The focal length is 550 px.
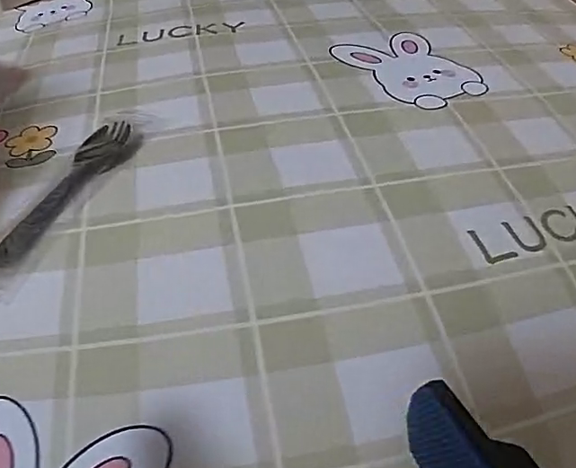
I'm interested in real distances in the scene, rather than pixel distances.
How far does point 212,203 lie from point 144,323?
2.70 inches

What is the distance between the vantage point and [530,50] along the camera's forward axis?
0.353 meters

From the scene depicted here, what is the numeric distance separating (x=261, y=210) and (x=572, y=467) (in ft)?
0.528

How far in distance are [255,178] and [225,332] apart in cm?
8.7

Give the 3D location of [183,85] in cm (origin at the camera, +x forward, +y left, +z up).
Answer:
(31.8, 6.0, 8.8)

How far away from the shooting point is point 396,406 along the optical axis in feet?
0.562

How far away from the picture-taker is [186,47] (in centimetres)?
35.6

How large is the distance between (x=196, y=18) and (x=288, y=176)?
205mm

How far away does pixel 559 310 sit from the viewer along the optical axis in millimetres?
197

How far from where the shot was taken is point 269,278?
0.211 m

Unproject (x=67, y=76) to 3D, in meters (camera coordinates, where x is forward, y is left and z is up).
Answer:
(0.335, 0.143, 0.105)

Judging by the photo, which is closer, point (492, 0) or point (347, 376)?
point (347, 376)

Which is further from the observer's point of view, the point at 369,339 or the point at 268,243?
the point at 268,243

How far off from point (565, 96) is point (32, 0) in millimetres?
532

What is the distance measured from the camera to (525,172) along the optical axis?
0.838ft

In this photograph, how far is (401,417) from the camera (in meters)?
0.169

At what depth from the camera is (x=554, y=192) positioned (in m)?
0.245

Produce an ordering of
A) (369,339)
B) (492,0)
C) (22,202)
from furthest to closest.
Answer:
1. (492,0)
2. (22,202)
3. (369,339)

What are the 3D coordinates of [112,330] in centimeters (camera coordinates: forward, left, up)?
(19.2, 6.3, -3.5)

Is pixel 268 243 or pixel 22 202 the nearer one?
pixel 268 243

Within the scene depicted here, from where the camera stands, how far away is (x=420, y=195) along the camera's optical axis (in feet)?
0.799

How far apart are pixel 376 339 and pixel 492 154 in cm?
13.0

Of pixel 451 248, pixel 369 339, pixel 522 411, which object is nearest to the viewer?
pixel 522 411
